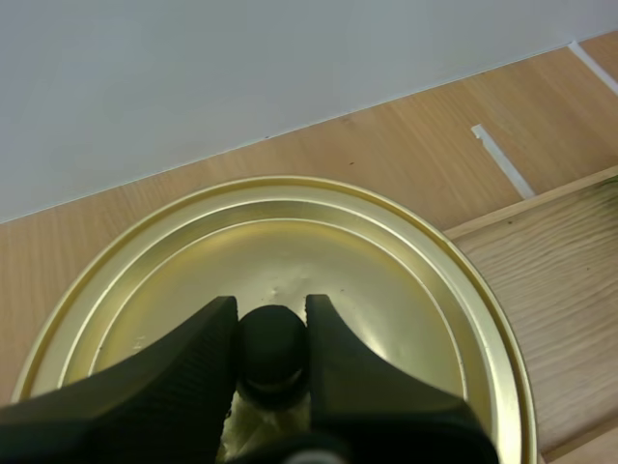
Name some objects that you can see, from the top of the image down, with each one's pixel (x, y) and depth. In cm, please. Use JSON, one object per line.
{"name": "white tape strip", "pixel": [575, 47], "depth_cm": 40.8}
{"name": "white tape strip", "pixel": [520, 185], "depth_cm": 32.8}

